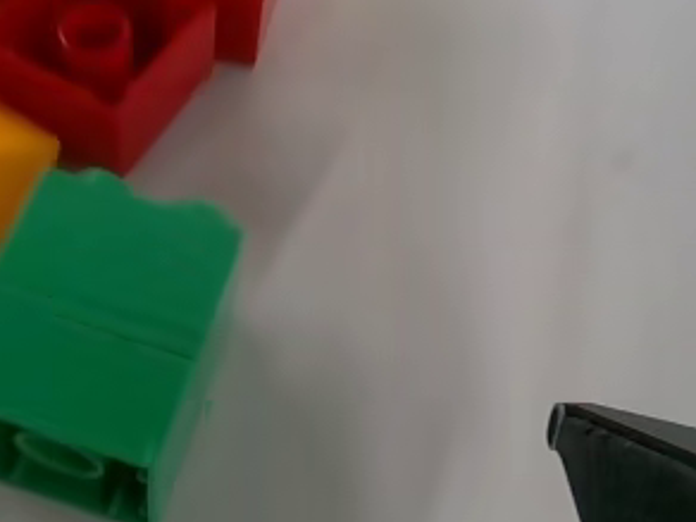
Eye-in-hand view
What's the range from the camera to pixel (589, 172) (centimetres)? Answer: Maybe 18.9 cm.
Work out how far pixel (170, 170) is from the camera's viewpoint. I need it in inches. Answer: It's about 6.9 in away.
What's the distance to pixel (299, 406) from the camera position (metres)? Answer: Close to 0.155 m.
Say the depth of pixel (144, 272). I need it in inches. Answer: That's 5.2 in.
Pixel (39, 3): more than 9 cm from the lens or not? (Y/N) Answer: Y
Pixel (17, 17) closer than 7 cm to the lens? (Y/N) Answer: N
